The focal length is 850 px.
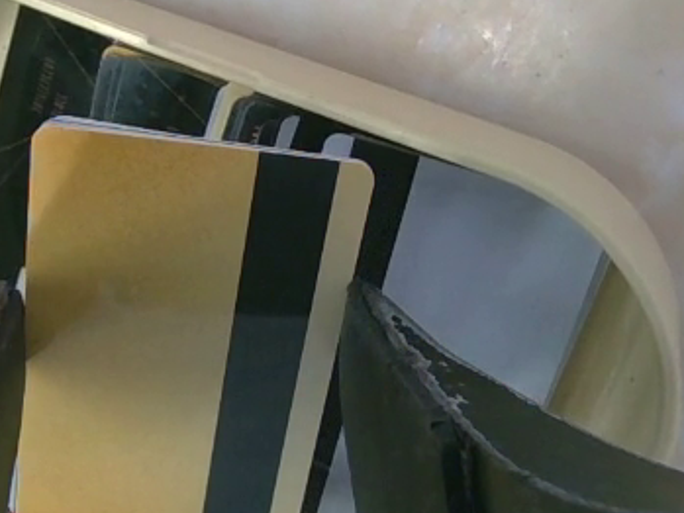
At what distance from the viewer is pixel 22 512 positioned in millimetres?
159

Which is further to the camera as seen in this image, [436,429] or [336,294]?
[336,294]

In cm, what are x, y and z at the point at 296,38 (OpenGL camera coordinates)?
(-1.0, 5.0, -19.1)

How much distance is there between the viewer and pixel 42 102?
0.670ft

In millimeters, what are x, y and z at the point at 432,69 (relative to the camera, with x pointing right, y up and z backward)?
(19, 40, -181)

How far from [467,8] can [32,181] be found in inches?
3.79

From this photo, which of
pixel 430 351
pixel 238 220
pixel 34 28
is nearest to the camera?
pixel 430 351

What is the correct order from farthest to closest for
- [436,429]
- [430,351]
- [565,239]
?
[565,239] > [430,351] > [436,429]

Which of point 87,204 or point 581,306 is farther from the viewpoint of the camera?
point 581,306

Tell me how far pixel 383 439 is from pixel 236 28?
11.5 centimetres

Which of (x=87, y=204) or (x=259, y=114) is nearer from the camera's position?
(x=87, y=204)

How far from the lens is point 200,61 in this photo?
0.16m

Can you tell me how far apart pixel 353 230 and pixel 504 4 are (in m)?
0.06

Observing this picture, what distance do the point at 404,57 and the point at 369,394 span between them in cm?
8.7

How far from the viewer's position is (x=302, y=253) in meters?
0.14

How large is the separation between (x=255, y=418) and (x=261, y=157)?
1.97 inches

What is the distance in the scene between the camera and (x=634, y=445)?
150 mm

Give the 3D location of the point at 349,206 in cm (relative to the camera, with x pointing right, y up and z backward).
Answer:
(0.1, 0.8, -13.9)

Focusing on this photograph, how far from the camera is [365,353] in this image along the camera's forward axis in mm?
127

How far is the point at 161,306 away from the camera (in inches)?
5.61

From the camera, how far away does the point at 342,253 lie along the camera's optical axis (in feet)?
0.47

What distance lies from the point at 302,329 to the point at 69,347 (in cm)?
4.1

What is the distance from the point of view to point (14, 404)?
0.12 meters
